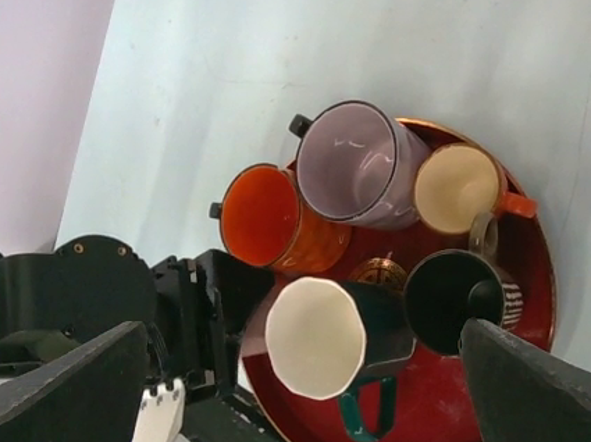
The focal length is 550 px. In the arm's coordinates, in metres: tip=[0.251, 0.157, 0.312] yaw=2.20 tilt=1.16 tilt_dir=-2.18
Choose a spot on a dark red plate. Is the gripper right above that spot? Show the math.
Dark red plate: pixel (433, 439)
Where the gripper would land: (562, 342)
Gap right in the image ≈ -0.101 m
Gap up in the image ≈ -0.075 m
Image right, in the arm's axes = (cos(yaw), sin(yaw)) = (cos(2.20), sin(2.20)) = (-0.589, 0.808)
Image up, in the arm's axes = (-sin(yaw), cos(yaw)) = (-0.808, -0.589)
Move = gap right · image right + gap up · image up = -0.101 · (-0.589, 0.808) + (-0.075) · (-0.808, -0.589) = (0.120, -0.037) m
New position = tip + move = (0.251, 0.157) + (0.120, -0.037) = (0.371, 0.120) m
Length of the move = √(0.120² + (-0.037)²) = 0.126 m
Lined up (within 0.02 m)? 0.126 ≥ 0.02, so no
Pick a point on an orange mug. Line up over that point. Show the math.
Orange mug: pixel (271, 231)
Where the gripper would land: (562, 342)
Gap right in the image ≈ -0.224 m
Gap up in the image ≈ 0.103 m
Image right, in the arm's axes = (cos(yaw), sin(yaw)) = (cos(2.20), sin(2.20)) = (-0.589, 0.808)
Image up, in the arm's axes = (-sin(yaw), cos(yaw)) = (-0.808, -0.589)
Move = gap right · image right + gap up · image up = -0.224 · (-0.589, 0.808) + 0.103 · (-0.808, -0.589) = (0.049, -0.242) m
New position = tip + move = (0.251, 0.157) + (0.049, -0.242) = (0.300, -0.085) m
Length of the move = √(0.049² + (-0.242)²) = 0.247 m
Lined up before the move (within 0.02 m)? 0.247 ≥ 0.02, so no
